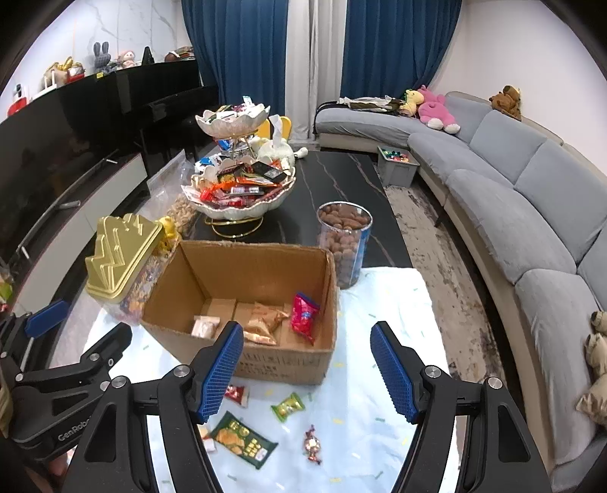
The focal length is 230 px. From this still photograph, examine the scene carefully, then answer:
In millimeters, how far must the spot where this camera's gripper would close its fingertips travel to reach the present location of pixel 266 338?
245

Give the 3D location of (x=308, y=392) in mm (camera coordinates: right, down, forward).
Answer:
(2, 198, 314)

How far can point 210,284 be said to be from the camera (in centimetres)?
38.5

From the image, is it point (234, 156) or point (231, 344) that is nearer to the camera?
point (231, 344)

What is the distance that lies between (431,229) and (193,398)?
1442 millimetres

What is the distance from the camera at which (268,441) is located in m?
0.25

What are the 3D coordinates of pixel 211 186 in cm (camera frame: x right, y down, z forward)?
(-24.0, -18.7, 53.0)

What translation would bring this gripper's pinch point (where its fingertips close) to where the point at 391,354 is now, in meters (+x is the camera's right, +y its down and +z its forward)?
(0.034, 0.003, -0.042)

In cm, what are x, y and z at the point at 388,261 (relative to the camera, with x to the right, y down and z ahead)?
(18.6, 0.2, 51.5)

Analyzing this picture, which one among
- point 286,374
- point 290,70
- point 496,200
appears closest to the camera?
point 286,374

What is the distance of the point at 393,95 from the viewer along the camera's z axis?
6.382 ft

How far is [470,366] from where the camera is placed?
680 millimetres

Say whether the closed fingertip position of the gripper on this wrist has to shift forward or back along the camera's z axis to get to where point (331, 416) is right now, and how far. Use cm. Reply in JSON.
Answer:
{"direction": "forward", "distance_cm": 15.7}

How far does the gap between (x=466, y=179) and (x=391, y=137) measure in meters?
0.89

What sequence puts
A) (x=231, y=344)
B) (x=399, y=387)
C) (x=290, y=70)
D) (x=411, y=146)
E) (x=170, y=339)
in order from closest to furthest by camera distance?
(x=399, y=387) < (x=231, y=344) < (x=170, y=339) < (x=411, y=146) < (x=290, y=70)

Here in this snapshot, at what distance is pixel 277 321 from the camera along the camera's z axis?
1.223 feet

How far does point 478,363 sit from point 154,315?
3.412 feet

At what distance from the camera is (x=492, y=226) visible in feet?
2.28

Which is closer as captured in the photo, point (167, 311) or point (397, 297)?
point (167, 311)

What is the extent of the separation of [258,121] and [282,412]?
0.60 metres

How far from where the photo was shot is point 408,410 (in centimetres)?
6.5

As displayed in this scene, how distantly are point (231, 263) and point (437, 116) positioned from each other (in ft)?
7.33

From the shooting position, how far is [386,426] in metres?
0.27

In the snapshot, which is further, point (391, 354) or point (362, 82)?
point (362, 82)

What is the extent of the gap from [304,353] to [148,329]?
18.9 cm

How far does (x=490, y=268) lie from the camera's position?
0.76 metres

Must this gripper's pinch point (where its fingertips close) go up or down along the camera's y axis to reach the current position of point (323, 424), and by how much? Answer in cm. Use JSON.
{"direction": "down", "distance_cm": 20.0}
